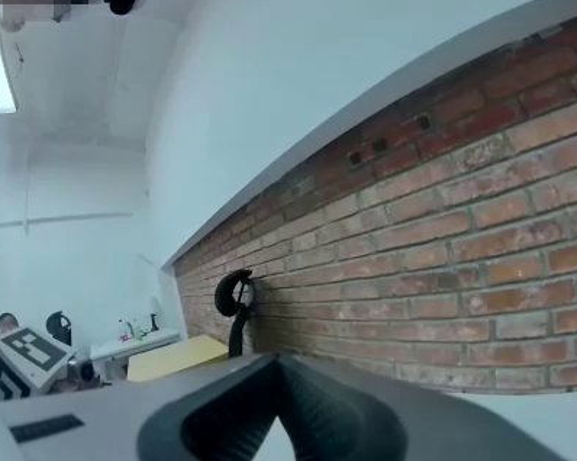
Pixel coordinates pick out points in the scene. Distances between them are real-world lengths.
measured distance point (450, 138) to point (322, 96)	28.1 centimeters.
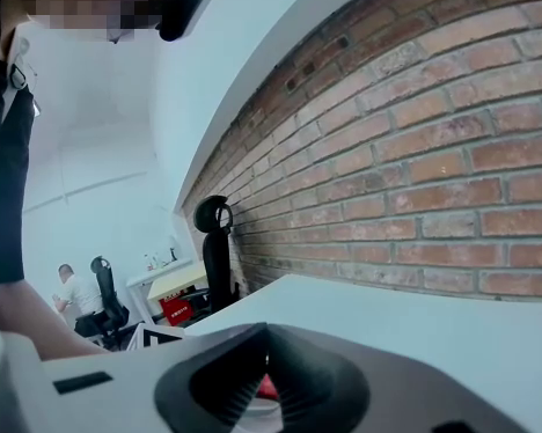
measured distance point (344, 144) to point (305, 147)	12.6 centimeters.
